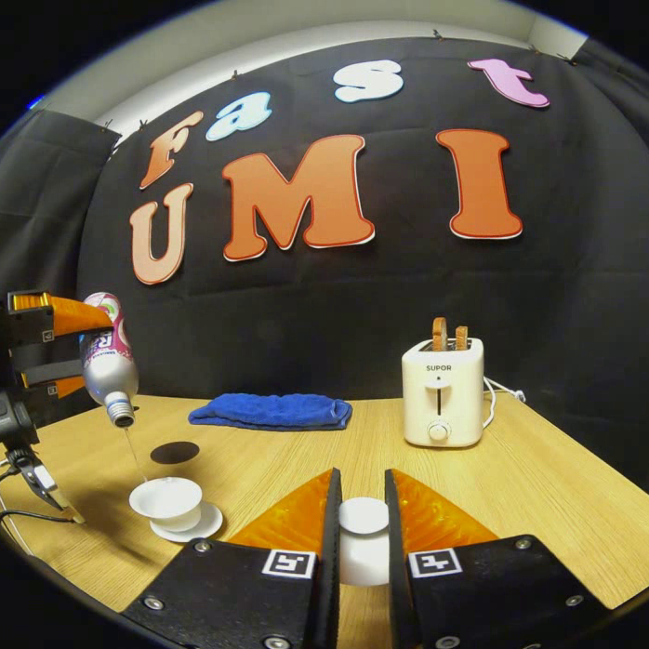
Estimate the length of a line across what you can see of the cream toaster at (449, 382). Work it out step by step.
Physical size ≈ 12.4 cm
Opposite edges: (401, 384), (486, 382)
Size in pixels = √((486 - 401)² + (384 - 382)²) = 85 px
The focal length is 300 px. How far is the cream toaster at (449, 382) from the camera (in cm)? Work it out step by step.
Depth = focal length × physical size / size in pixels = 300 × 12.4 / 85 = 43.8 cm
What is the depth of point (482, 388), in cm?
40.0
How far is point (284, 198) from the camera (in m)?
0.602
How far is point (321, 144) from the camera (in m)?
0.550
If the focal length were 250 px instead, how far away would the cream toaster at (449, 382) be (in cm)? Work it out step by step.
Depth = focal length × physical size / size in pixels = 250 × 12.4 / 85 = 36.5 cm
